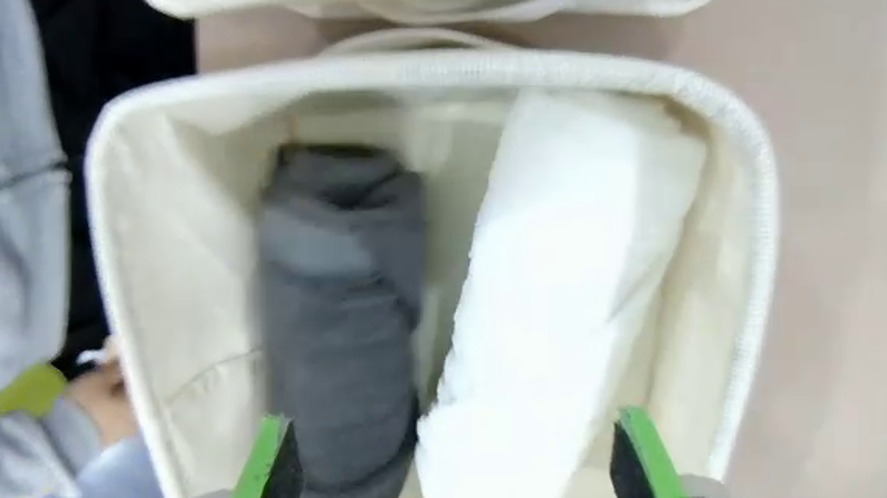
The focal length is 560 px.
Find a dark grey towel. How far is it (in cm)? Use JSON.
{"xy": [343, 210], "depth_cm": 22.9}
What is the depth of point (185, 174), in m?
0.214
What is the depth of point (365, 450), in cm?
26.4
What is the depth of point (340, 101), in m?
0.268
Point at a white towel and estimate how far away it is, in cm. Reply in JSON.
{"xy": [594, 179], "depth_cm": 18.5}
